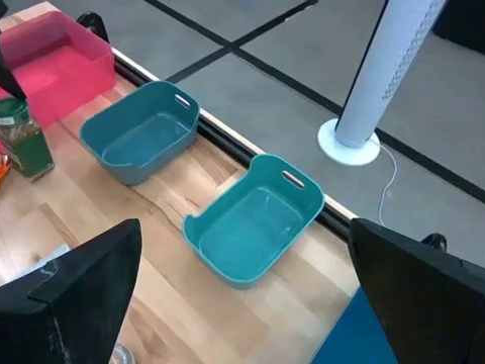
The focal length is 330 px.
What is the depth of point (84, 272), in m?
0.070
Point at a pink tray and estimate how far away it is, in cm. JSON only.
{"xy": [58, 56], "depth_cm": 62.1}
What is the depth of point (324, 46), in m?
2.113
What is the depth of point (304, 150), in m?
1.605
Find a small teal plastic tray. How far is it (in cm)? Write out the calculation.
Pixel: (249, 226)
Opposite edges: (227, 190), (286, 249)
Size in the image = sqrt((286 - 227)^2 + (249 - 190)^2) = 83 px
Real size: about 10.2 cm
Distance = focal length * real size / size in the image = 330 * 10.2 / 83 = 40.6 cm
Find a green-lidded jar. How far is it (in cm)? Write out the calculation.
Pixel: (19, 132)
Opposite edges: (4, 98), (39, 176)
Size in the image = sqrt((39 - 4)^2 + (176 - 98)^2) = 85 px
Real size: about 11.2 cm
Distance = focal length * real size / size in the image = 330 * 11.2 / 85 = 43.5 cm
